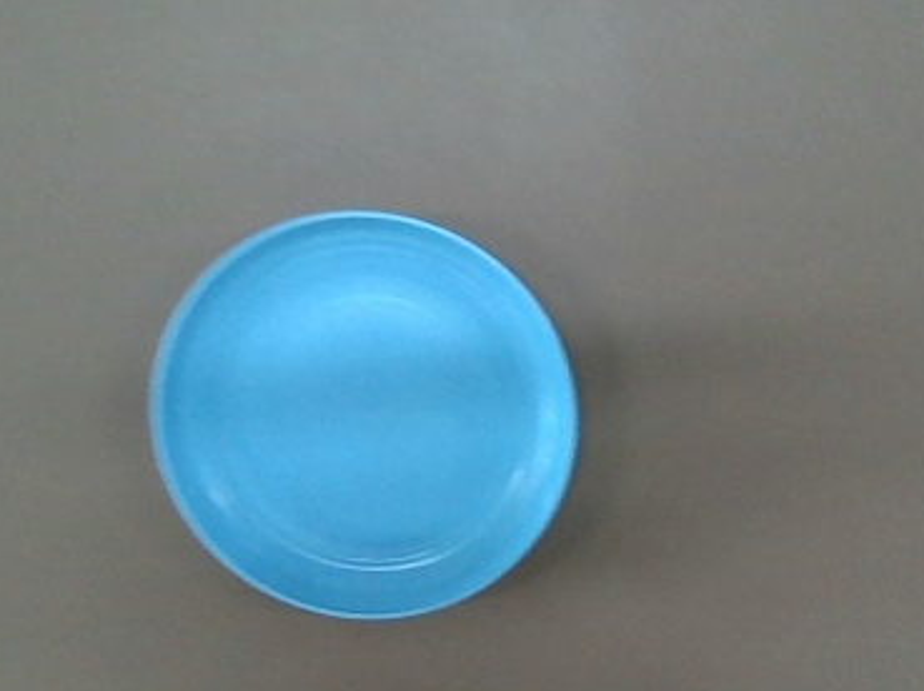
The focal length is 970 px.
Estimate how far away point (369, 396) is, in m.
0.47
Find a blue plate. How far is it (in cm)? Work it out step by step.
Position in the image: (364, 409)
Endpoints: (151, 414), (574, 414)
Size in pixels = 574 − 151 = 423 px
Real size ≈ 19.7 cm
Distance from the camera = focal length × real size / size in pixels = 970 × 19.7 / 423 = 45.2 cm
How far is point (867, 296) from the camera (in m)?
0.47
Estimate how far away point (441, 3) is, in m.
0.43
